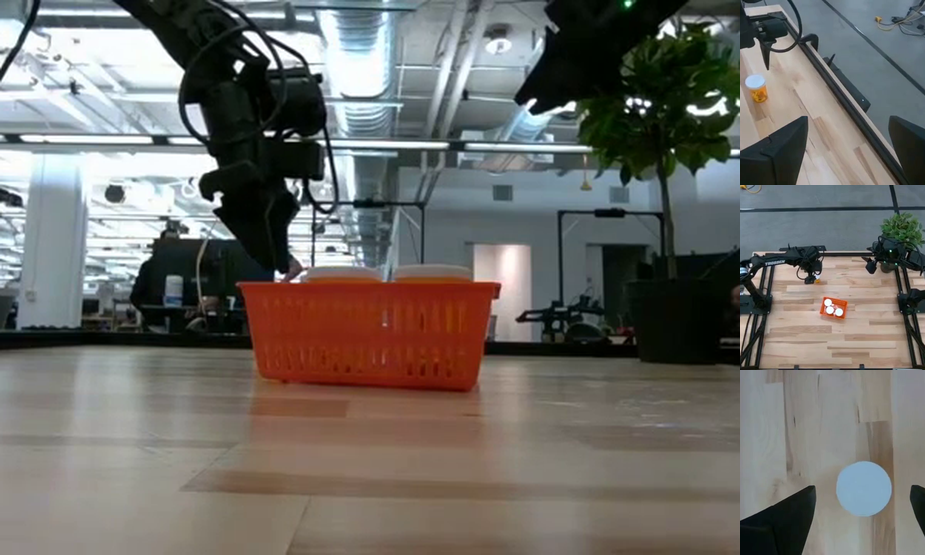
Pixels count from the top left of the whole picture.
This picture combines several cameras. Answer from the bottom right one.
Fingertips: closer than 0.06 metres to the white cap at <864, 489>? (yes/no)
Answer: Yes
